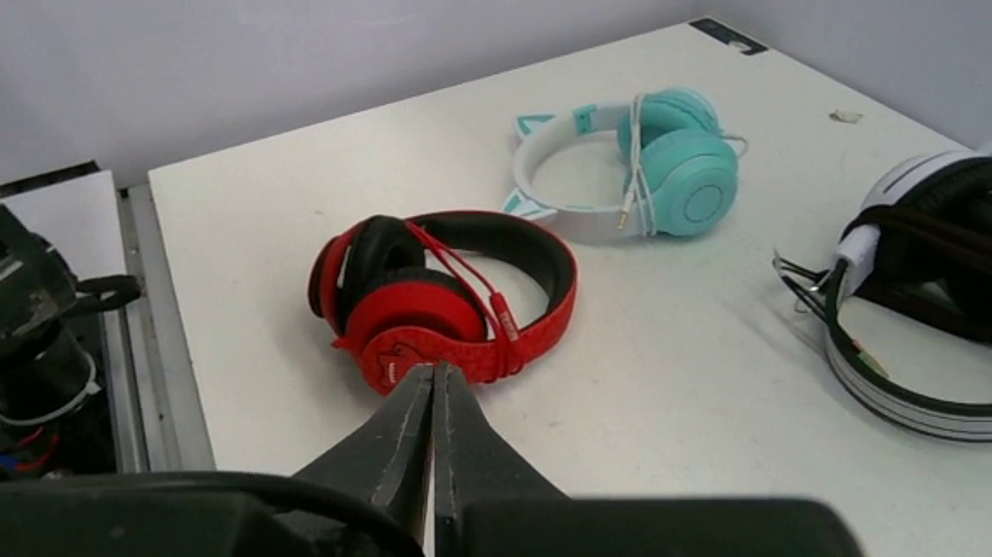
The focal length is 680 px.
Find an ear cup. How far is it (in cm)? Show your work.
Position in the image: (691, 166)
Edges: (682, 130), (705, 231)
Span in the image = sqrt((705 - 682)^2 + (231 - 130)^2) = 104 px
Actual span ≈ 8.0 cm
Depth = focal length * actual span / span in the image = 680 * 8.0 / 104 = 52.3 cm
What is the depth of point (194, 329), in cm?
51.2
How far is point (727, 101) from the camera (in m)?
0.705
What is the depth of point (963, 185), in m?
0.431
